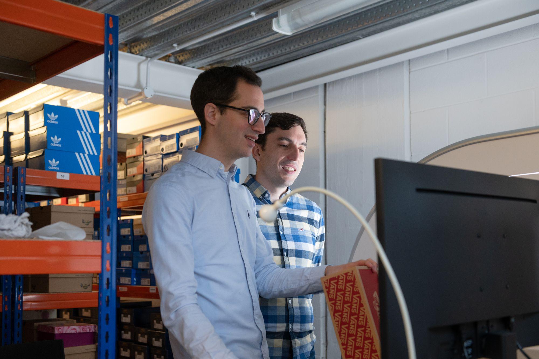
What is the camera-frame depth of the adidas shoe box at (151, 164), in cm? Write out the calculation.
Opposite edges: (153, 154), (153, 173)
Real size across the view: about 14.3 cm
Size in pixels = 173 - 154 = 19 px
Focal length: about 490 px
Distance = focal length * real size / size in pixels = 490 * 14.3 / 19 = 368.8 cm
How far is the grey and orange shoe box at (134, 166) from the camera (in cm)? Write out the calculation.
Opposite edges: (135, 156), (135, 175)
Real size across the view: about 15.1 cm
Size in pixels = 175 - 156 = 19 px
Distance = focal length * real size / size in pixels = 490 * 15.1 / 19 = 389.4 cm
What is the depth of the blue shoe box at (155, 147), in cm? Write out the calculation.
Opposite edges: (143, 139), (165, 139)
Real size across the view: about 17.3 cm
Size in pixels = 165 - 143 = 22 px
Distance = focal length * real size / size in pixels = 490 * 17.3 / 22 = 385.3 cm
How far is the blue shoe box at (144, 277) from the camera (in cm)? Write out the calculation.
Opposite edges: (135, 277), (154, 277)
Real size across the view: about 15.0 cm
Size in pixels = 154 - 135 = 19 px
Distance = focal length * real size / size in pixels = 490 * 15.0 / 19 = 386.8 cm
